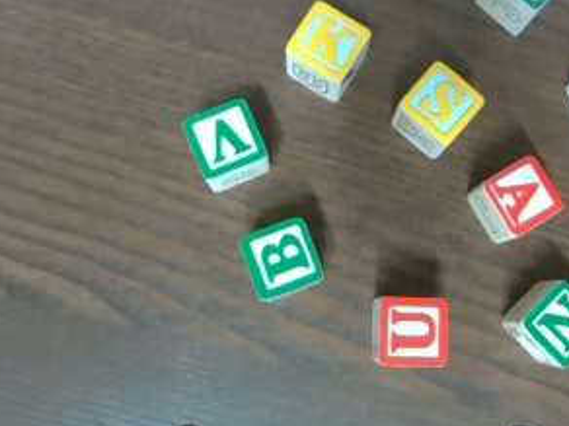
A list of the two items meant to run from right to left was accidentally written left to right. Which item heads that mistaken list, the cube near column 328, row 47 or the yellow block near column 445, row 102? The cube.
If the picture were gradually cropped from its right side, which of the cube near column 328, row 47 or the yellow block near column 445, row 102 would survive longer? The cube.
